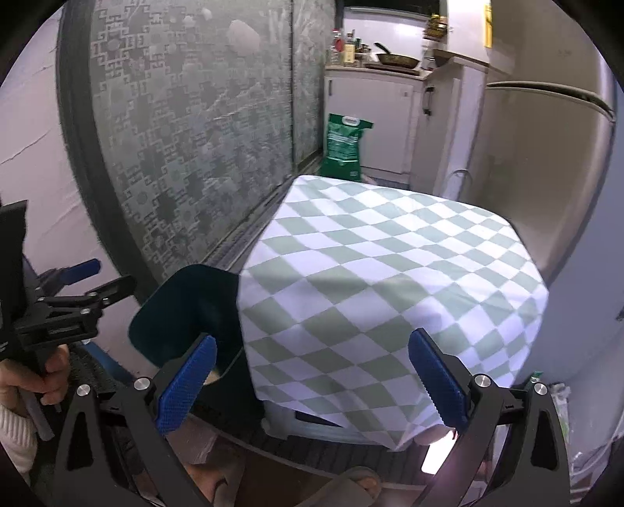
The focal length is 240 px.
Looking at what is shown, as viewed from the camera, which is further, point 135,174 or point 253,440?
point 253,440

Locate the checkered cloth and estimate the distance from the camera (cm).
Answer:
(390,281), 17.6 cm

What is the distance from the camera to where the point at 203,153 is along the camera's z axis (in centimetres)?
54.4

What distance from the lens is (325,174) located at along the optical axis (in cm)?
142.7

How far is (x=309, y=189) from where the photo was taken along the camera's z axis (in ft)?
0.95

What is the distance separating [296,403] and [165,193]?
20.06 inches

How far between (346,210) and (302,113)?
3.762 ft

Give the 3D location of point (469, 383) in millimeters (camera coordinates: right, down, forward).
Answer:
(58, 44, 65)

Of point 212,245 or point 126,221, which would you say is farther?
point 212,245

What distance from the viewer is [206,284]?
0.47 meters

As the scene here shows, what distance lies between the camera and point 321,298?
0.18 meters

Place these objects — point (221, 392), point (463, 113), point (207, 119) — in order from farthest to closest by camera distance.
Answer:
point (207, 119)
point (463, 113)
point (221, 392)

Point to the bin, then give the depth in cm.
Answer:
(187, 308), 47.4 cm

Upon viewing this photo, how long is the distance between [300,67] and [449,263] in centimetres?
124.7

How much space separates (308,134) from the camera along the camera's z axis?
1.29 metres

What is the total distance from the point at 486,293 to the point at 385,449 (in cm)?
46.3

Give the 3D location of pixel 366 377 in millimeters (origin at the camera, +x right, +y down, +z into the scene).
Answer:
(49, 101, 189)

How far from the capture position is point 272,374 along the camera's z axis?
21.4 centimetres

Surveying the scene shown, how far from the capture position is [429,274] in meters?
0.18
